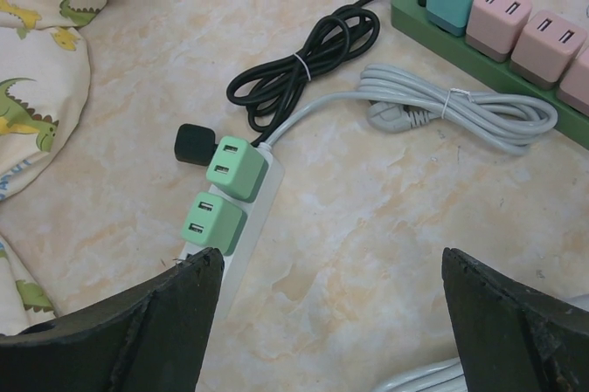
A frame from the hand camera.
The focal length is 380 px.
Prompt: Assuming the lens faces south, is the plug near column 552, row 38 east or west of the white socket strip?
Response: West.

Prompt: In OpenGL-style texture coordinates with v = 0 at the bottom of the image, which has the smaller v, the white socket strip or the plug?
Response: The white socket strip.

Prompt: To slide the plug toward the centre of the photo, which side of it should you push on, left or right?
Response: Right.

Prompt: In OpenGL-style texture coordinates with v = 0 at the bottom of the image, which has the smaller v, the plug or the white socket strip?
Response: The white socket strip.

